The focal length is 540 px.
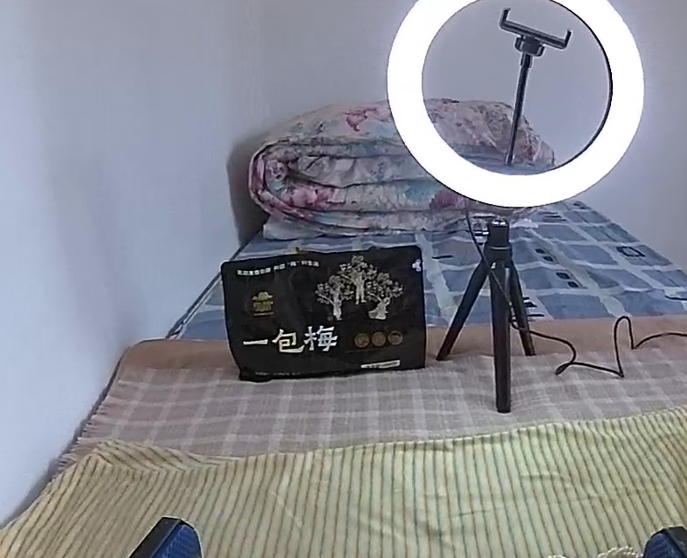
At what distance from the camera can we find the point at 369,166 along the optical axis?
126.4cm

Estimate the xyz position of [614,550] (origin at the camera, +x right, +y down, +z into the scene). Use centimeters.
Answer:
(19.6, 19.4, 31.9)

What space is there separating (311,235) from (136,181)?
0.582m

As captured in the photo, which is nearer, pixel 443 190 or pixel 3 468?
pixel 3 468

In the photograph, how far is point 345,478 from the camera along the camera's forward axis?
44.7 centimetres

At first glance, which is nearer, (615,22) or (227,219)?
(615,22)

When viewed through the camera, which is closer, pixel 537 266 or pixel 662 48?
pixel 537 266

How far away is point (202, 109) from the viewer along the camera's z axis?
3.511ft

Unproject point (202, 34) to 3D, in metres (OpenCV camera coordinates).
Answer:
(-0.310, -0.532, 1.048)

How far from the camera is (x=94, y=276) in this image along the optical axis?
2.102ft

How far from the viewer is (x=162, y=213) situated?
2.844 ft

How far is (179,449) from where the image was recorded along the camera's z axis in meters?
0.505

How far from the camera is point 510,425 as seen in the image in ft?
1.642

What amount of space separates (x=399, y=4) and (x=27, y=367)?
151.4cm

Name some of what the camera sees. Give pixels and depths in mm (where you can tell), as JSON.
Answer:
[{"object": "lit ring light", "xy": [516, 82]}, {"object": "yellow striped sheet", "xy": [326, 522], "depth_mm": 396}, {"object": "black bag", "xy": [324, 322], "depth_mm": 620}]

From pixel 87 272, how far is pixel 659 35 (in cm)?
181.6

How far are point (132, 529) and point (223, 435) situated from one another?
152 millimetres

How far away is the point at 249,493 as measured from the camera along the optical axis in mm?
437
